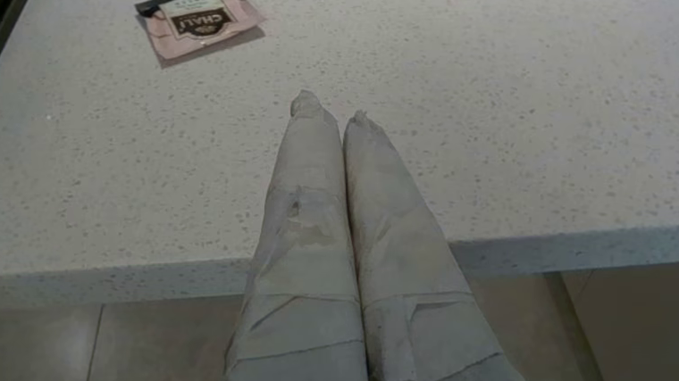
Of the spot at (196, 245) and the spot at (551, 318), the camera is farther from the spot at (551, 318).
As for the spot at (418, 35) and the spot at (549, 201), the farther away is the spot at (418, 35).
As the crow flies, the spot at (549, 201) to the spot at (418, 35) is 17.9 cm.
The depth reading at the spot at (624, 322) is 99.6 cm.
